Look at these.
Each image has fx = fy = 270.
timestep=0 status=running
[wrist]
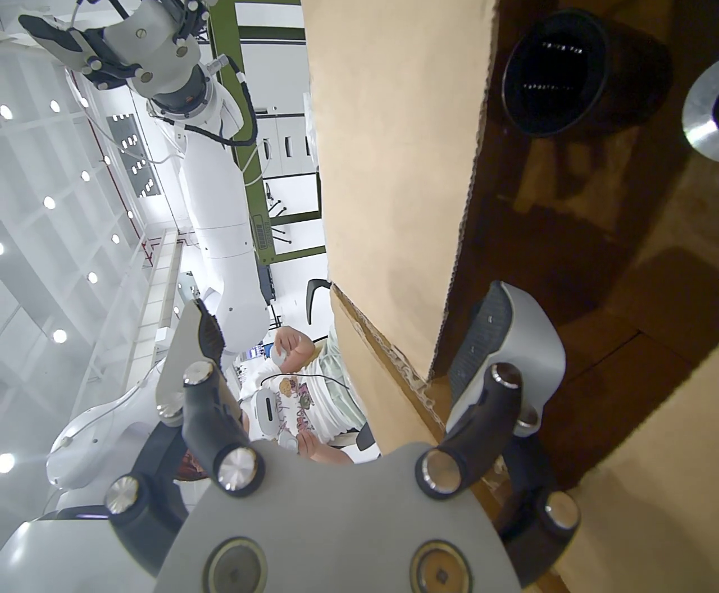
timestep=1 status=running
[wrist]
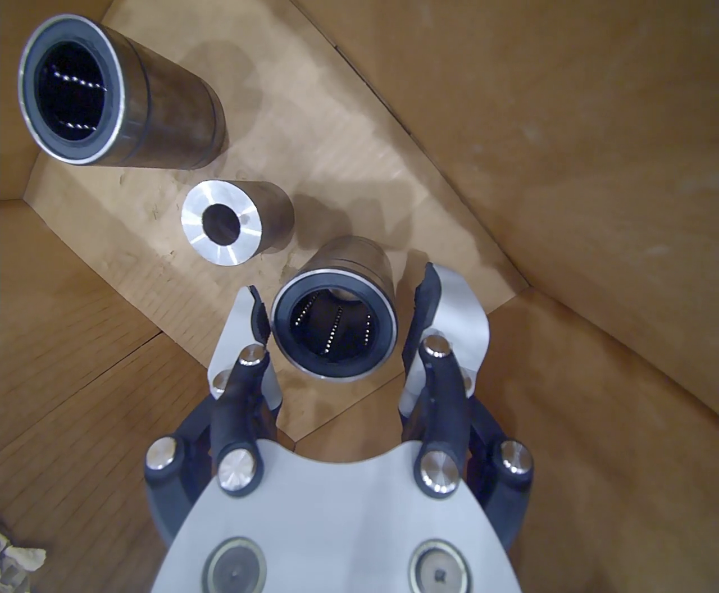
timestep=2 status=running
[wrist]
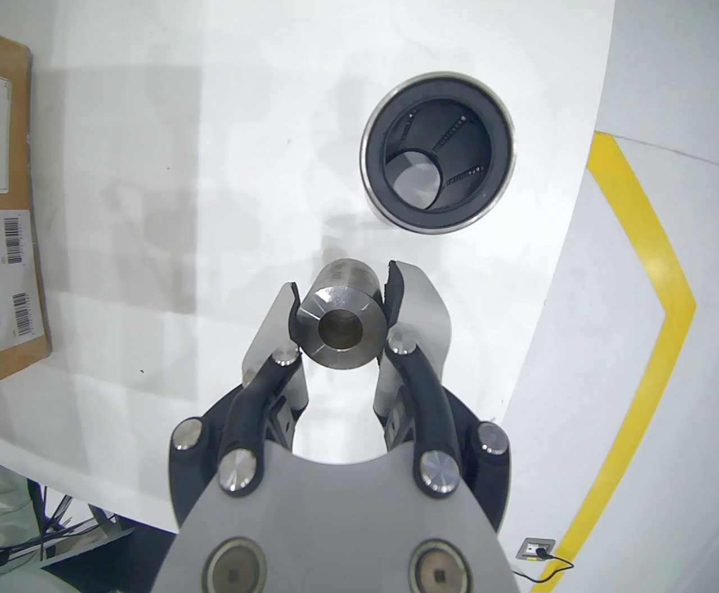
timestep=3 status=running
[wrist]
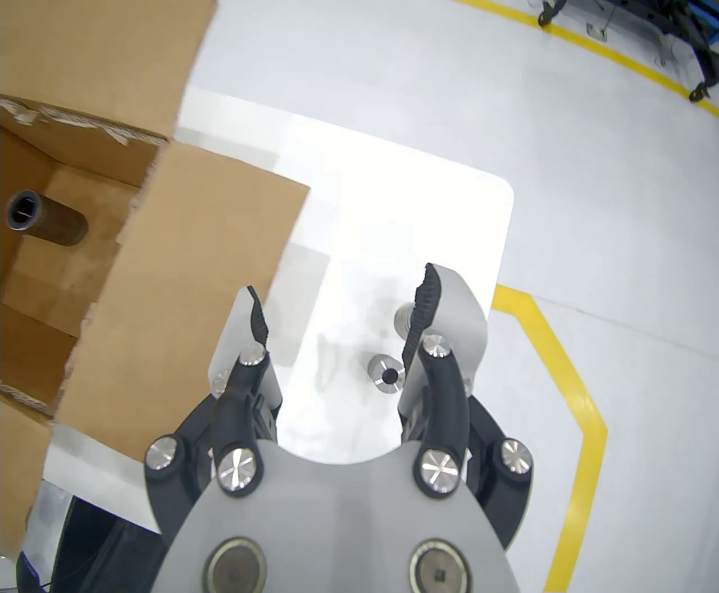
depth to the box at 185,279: 19.3 centimetres
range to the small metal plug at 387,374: 29.9 centimetres
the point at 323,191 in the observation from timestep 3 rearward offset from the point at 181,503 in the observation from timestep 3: 31.5 centimetres
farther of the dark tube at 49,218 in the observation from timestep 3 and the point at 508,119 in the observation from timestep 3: The point at 508,119 in the observation from timestep 3
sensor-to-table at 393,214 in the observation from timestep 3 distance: 37.4 centimetres
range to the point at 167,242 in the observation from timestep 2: 17.9 centimetres
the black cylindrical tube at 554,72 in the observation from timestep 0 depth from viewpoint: 10.5 centimetres
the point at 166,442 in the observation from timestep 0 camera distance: 7.3 centimetres
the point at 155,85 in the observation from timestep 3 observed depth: 20.2 centimetres
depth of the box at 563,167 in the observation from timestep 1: 5.4 centimetres
